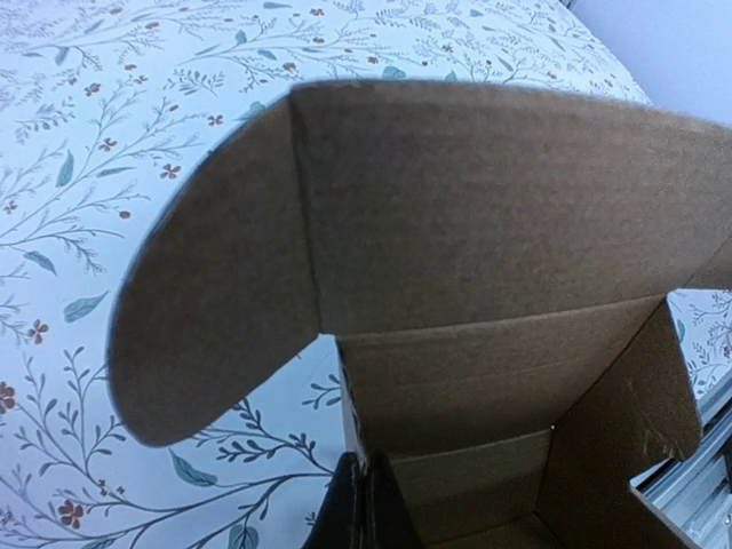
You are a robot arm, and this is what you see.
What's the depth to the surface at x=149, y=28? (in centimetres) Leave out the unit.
30.0
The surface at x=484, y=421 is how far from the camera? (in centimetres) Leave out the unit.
13.7
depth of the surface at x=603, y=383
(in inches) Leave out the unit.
4.9
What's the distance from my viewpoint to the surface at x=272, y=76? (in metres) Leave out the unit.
0.290
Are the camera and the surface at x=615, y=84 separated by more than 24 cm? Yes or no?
yes
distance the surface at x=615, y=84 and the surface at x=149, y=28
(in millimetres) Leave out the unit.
592
